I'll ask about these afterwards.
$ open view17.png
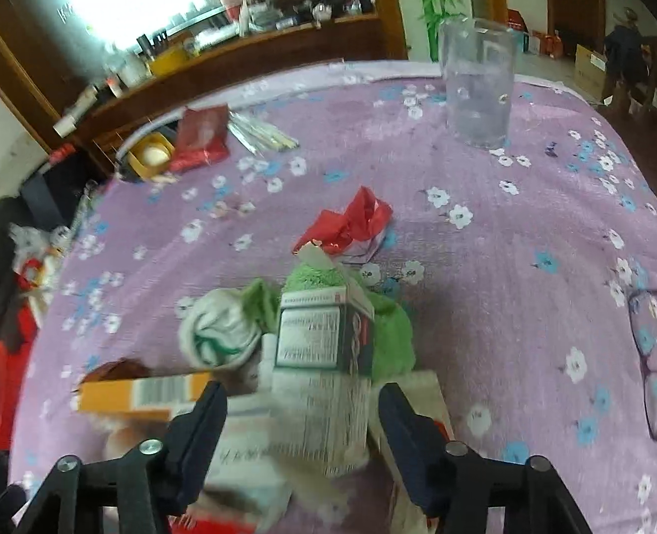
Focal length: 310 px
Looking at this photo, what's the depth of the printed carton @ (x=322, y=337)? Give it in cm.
12.3 centimeters.
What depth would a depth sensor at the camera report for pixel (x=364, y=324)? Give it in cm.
13.6 centimeters.
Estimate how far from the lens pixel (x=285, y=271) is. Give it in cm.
26.0 centimeters.
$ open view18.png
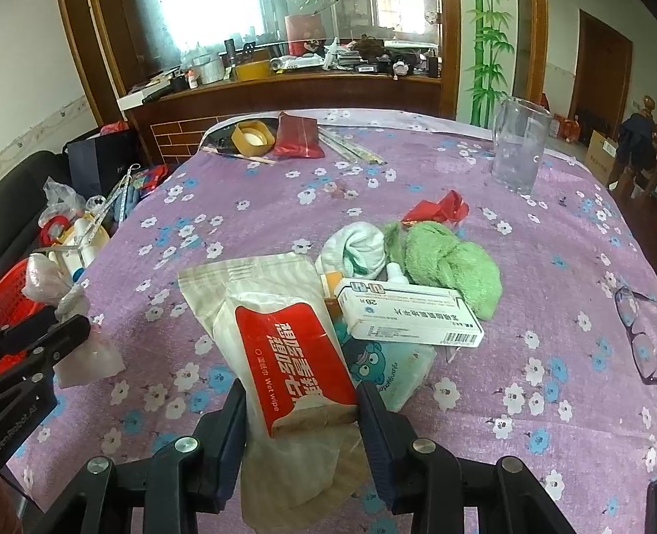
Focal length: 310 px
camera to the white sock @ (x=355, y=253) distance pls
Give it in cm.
27.6 centimeters.
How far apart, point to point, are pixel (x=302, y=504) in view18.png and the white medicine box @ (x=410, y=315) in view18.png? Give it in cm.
13.8 centimeters.
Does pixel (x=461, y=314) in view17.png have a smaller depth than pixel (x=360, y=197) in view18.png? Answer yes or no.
Yes.
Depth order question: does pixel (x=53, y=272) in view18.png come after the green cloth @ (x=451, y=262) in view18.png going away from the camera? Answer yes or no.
No.
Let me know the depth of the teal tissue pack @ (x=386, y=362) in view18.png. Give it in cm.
19.9 centimeters.
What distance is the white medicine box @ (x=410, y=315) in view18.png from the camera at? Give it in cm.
20.1 centimeters.
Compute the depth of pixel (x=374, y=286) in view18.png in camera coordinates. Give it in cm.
22.4 centimeters.
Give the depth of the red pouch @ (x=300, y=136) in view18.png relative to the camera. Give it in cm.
51.7 centimeters.
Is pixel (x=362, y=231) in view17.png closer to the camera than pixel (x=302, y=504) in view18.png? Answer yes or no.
No.
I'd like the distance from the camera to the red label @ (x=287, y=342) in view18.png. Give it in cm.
11.6 centimeters.
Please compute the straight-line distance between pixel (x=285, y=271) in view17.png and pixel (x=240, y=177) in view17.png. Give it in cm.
16.3 centimeters.
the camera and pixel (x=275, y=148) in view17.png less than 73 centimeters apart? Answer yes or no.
Yes.
